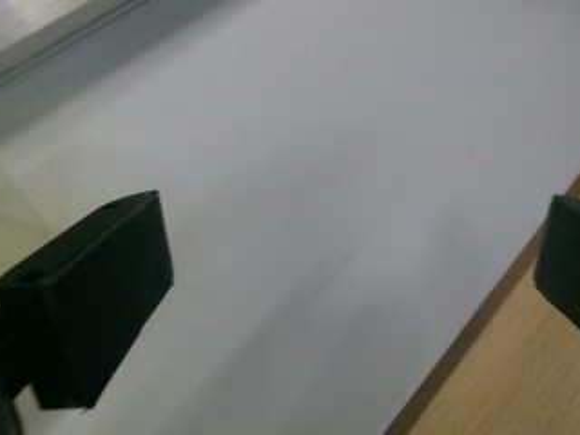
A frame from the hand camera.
Does the spot at 240,238 or the spot at 60,164 sit farther from the camera?
spot at 60,164
Tell which is farther away: the spot at 115,42 or the spot at 357,272.
spot at 115,42
Depth reading at the spot at 232,397 (cm)?
12.5
How distant is the spot at 232,397 from the spot at 434,33 (cm)?
19.3
Work out how far the spot at 6,240 is from the camera's viewpoint. (in cm)
17.0
Distance from camera to the spot at 434,33: does it exceed 26 centimeters? Answer yes or no.
No
